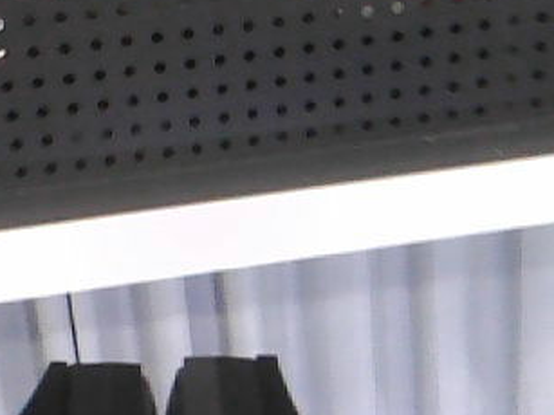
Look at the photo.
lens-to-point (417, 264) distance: 137.1cm
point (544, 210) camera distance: 52.4cm
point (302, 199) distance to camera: 51.1cm
